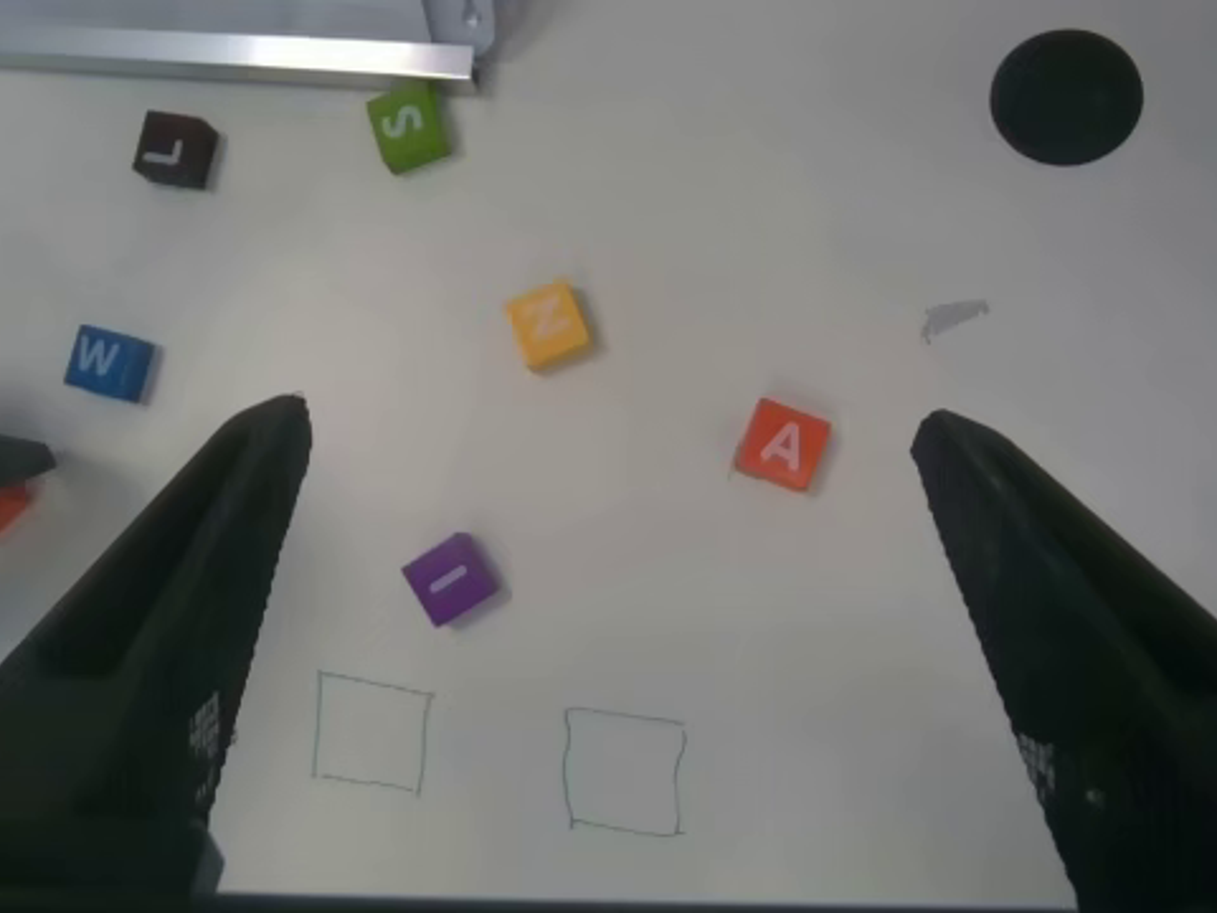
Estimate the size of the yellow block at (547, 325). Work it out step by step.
Actual span ≈ 3.0 cm
Opposite edges: (535, 293), (561, 358)
Apparent span = sqrt((561 - 535)^2 + (358 - 293)^2) = 70 px
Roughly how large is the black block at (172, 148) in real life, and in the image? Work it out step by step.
Actual span ≈ 3.3 cm
Opposite edges: (141, 140), (212, 159)
Apparent span = sqrt((212 - 141)^2 + (159 - 140)^2) = 73 px
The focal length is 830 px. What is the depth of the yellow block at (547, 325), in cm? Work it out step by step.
Distance from the camera = focal length * actual span / apparent span = 830 * 3.0 / 70 = 35.6 cm
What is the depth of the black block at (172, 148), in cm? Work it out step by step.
Distance from the camera = focal length * actual span / apparent span = 830 * 3.3 / 73 = 37.5 cm
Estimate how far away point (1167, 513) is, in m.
0.32
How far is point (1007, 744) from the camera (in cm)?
32.5
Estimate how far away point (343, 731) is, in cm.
36.1
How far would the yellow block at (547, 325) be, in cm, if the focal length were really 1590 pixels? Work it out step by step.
Distance from the camera = focal length * actual span / apparent span = 1590 * 3.0 / 70 = 68.1 cm
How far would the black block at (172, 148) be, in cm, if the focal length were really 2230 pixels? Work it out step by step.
Distance from the camera = focal length * actual span / apparent span = 2230 * 3.3 / 73 = 100.8 cm
